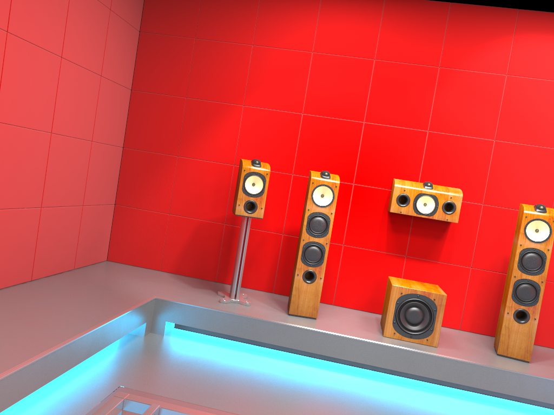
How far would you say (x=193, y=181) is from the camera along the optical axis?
4062mm

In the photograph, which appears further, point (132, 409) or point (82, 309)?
point (82, 309)

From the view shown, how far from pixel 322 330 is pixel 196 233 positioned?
4.81 feet

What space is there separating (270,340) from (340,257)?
101cm

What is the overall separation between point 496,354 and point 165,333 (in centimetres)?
227

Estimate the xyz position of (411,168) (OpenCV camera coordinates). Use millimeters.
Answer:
(1059, -305, 3781)

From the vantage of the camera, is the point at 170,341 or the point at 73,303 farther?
the point at 170,341

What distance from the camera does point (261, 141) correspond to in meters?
3.96

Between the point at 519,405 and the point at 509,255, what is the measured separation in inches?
43.8

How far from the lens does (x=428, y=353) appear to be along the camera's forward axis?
9.93ft

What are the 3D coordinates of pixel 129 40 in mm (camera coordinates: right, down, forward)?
(-1217, -1382, 3960)

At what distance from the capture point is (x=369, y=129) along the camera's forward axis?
150 inches

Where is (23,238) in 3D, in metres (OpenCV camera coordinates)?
(-1.62, 0.20, 3.07)

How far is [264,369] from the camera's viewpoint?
3002 millimetres

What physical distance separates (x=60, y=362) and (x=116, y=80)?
7.87ft

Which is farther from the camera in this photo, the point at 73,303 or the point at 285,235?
the point at 285,235

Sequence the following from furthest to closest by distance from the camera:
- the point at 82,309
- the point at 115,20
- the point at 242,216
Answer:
the point at 115,20, the point at 242,216, the point at 82,309

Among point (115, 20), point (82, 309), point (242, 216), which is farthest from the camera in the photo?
point (115, 20)

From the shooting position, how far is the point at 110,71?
3.75m

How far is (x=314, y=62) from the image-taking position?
388 cm

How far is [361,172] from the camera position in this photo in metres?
3.84

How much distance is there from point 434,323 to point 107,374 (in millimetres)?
2054

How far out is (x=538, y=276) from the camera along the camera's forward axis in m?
3.15
